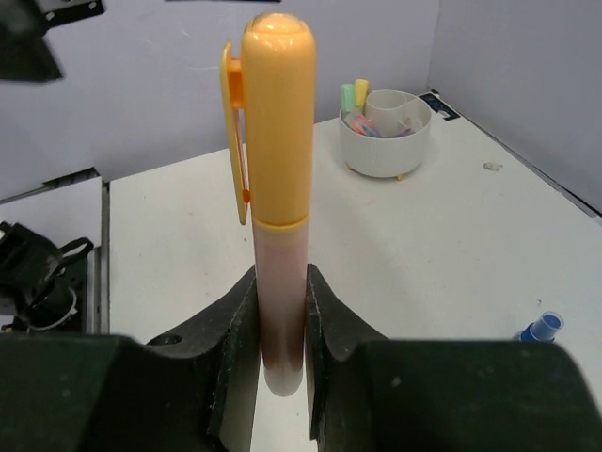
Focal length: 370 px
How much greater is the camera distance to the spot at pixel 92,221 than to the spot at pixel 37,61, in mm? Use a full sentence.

The spot at pixel 92,221 sits deeper in the scene than the spot at pixel 37,61, by 541 mm.

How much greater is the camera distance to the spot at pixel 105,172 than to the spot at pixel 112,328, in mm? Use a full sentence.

The spot at pixel 105,172 sits deeper in the scene than the spot at pixel 112,328, by 245 mm.

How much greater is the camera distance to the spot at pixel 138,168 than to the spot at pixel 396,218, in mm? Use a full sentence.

The spot at pixel 138,168 sits deeper in the scene than the spot at pixel 396,218, by 179 mm.

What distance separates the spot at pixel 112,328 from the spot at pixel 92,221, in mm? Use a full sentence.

The spot at pixel 92,221 lies at a distance from the spot at pixel 112,328 of about 226 mm.

